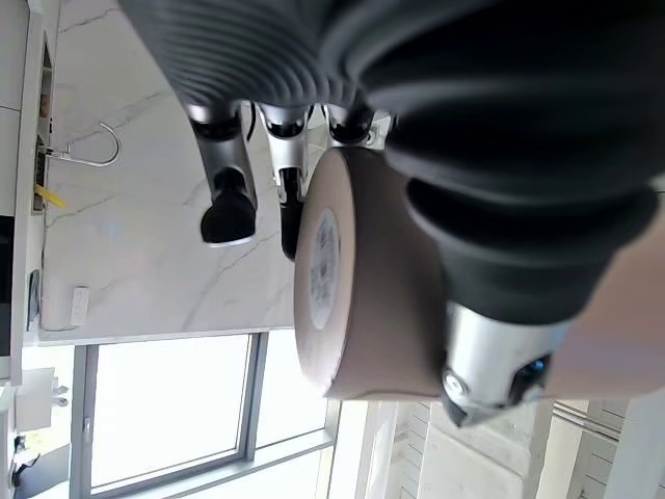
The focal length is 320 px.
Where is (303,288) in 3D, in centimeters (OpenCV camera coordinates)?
(-1.3, 0.8, 12.2)

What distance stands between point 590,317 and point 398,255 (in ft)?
0.202

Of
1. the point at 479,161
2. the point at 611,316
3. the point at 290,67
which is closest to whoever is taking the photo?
the point at 479,161

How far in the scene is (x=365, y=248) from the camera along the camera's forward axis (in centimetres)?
8.3

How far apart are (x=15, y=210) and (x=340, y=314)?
1613 millimetres

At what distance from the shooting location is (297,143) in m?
0.138

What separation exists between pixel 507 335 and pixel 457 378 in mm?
21

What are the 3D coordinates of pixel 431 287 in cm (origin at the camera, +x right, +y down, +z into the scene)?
(2.5, 0.5, 8.4)

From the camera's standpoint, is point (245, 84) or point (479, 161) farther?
point (245, 84)

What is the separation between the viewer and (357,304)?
0.083 m

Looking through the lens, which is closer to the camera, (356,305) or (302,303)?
(356,305)

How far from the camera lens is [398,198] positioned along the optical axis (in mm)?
85

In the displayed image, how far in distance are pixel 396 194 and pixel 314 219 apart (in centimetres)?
3.8

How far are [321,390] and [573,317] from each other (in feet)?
0.218

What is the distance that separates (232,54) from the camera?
0.236 feet

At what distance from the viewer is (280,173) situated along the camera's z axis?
14.8 centimetres

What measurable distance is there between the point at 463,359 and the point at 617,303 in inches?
2.11

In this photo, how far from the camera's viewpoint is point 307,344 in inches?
4.38

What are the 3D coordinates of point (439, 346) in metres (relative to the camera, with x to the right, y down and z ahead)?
(0.028, 0.022, 0.088)

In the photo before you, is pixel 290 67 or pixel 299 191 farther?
pixel 299 191

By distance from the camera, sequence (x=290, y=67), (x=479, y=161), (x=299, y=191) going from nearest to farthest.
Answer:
(x=479, y=161), (x=290, y=67), (x=299, y=191)

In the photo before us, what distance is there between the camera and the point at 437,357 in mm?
89

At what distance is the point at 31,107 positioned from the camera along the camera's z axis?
1.156m
